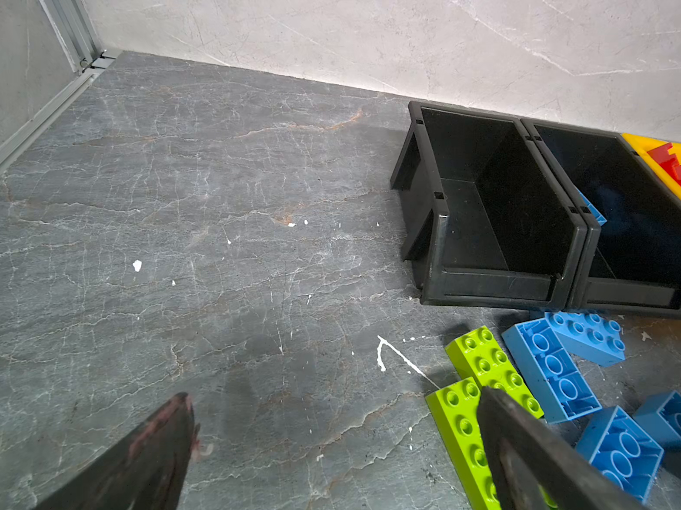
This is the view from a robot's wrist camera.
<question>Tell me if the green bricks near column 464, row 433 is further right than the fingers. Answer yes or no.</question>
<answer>yes</answer>
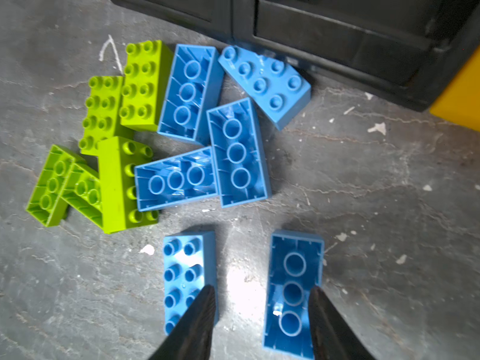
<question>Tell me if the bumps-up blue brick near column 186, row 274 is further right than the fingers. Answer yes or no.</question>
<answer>no</answer>
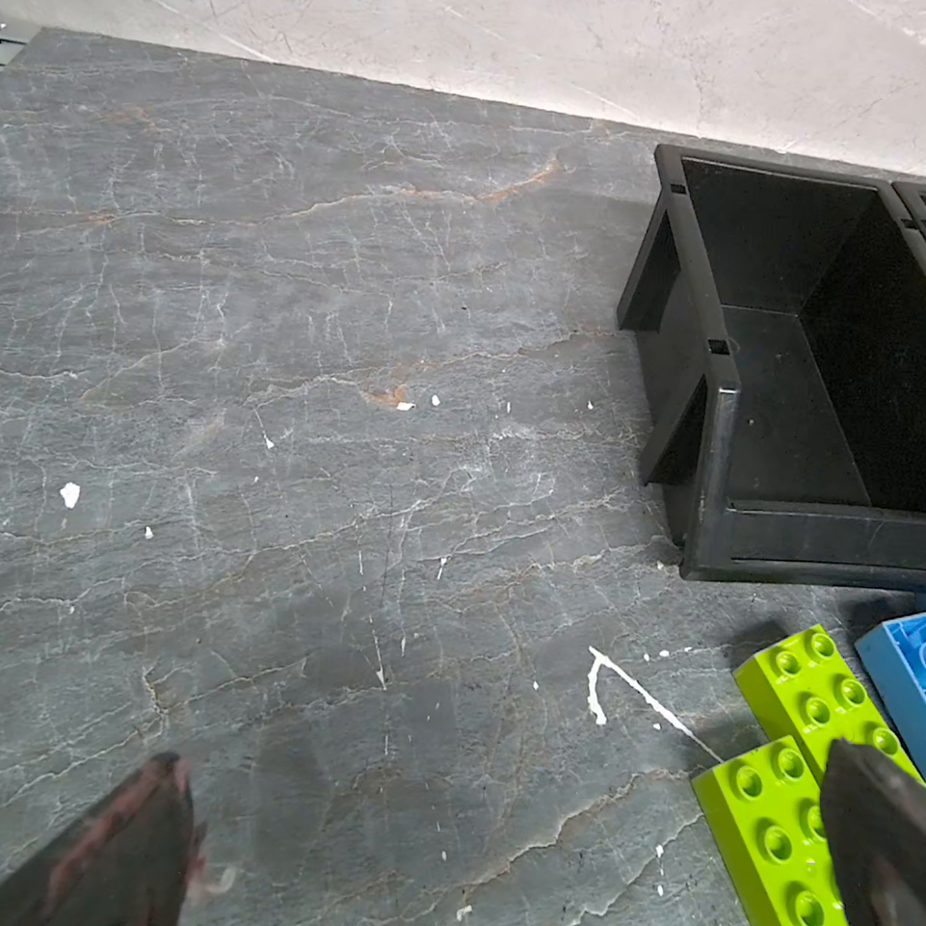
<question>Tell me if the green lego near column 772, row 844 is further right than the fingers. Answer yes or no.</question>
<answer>yes</answer>
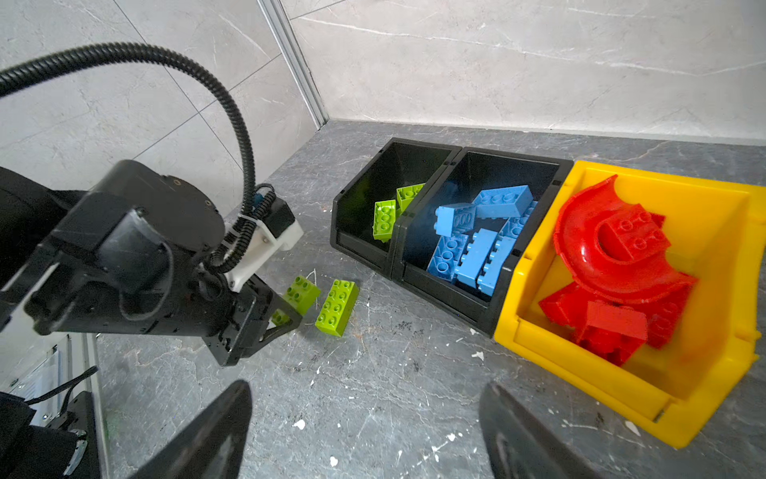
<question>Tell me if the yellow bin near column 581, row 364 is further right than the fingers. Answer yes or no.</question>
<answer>yes</answer>
